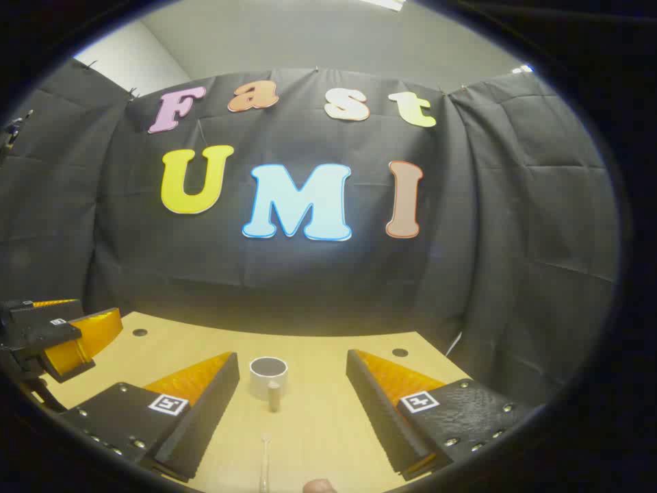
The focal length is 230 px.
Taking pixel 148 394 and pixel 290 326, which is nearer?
pixel 148 394

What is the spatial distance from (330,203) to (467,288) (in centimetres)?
69.5

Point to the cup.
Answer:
(269, 374)

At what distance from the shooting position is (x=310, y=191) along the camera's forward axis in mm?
738

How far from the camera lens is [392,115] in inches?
31.32

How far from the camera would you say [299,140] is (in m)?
0.755

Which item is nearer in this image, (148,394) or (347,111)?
(148,394)

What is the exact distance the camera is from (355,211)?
0.747 meters

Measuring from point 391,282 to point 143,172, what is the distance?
1.150 metres

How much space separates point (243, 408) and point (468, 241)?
3.196 ft

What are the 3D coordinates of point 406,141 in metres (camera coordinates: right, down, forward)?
(0.346, -0.495, 0.790)

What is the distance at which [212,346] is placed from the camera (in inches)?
21.20

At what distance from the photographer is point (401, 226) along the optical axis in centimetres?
76.2

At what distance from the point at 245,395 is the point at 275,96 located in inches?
48.05

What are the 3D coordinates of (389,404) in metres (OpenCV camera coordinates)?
(0.032, 0.081, 0.074)

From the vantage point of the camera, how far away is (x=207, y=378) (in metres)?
0.088

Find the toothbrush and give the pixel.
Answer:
[264, 465]

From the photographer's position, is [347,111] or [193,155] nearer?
[193,155]

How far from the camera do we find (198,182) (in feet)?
2.321
